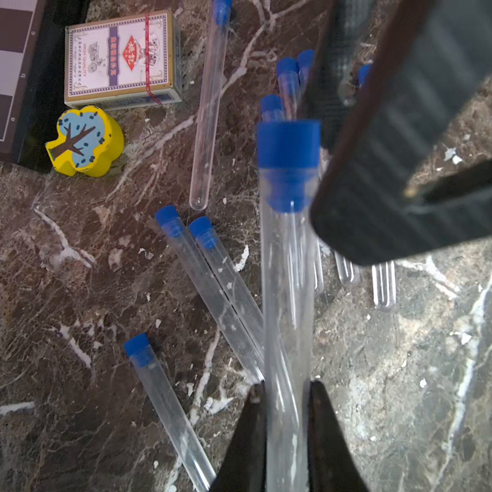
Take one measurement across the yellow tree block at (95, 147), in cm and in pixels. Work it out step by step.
Real size ~ 4.9 cm
Edge pixels: (57, 129), (116, 158)
Apparent size = sqrt((116 - 57)**2 + (158 - 129)**2) = 66 px
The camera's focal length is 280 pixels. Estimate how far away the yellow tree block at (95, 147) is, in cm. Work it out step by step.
Depth = focal length * real size / apparent size = 280 * 4.9 / 66 = 20.8 cm
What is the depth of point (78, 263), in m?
0.221
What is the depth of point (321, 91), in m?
0.077
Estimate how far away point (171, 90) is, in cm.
20.8
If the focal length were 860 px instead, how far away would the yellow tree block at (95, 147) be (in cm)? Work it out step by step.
Depth = focal length * real size / apparent size = 860 * 4.9 / 66 = 63.8 cm
